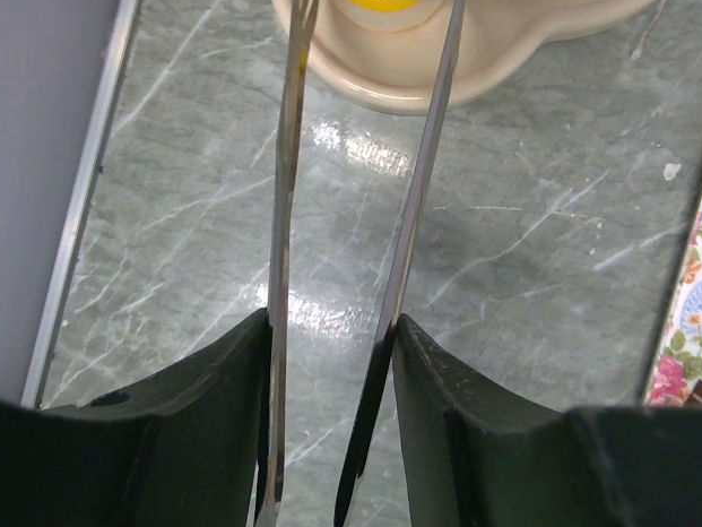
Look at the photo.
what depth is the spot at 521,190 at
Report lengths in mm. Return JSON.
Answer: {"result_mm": 262}
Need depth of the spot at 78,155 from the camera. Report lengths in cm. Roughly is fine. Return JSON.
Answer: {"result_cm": 30}
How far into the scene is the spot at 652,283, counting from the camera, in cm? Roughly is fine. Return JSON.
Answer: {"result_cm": 26}
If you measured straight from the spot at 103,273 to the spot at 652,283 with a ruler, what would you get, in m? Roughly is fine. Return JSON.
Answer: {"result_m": 0.35}
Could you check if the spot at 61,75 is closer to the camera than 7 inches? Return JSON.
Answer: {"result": false}
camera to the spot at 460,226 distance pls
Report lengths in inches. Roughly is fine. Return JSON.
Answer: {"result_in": 11}
